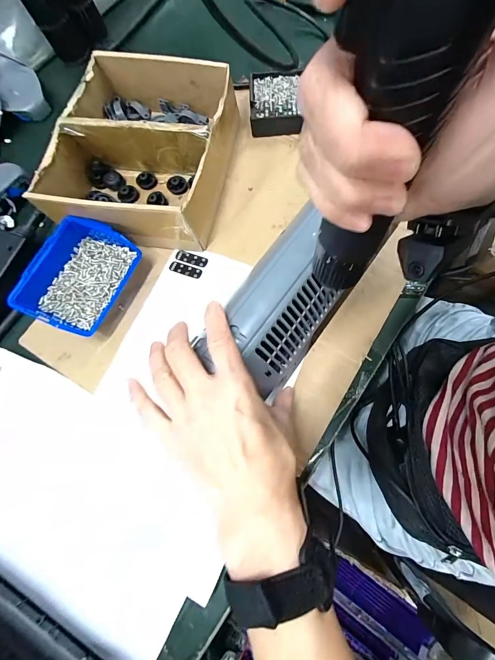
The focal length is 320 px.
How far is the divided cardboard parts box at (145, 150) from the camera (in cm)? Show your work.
Endpoints: (194, 59), (143, 246)
Actual span ≈ 22.3 cm
Span in the image = √((194 - 143)² + (246 - 59)²) = 194 px
Distance from the camera = focal length × actual span / span in the image = 320 × 22.3 / 194 = 36.8 cm
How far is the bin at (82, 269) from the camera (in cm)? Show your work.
Endpoints: (108, 224), (46, 323)
Actual span ≈ 12.3 cm
Span in the image = √((108 - 46)² + (323 - 224)²) = 117 px
Distance from the camera = focal length × actual span / span in the image = 320 × 12.3 / 117 = 33.6 cm
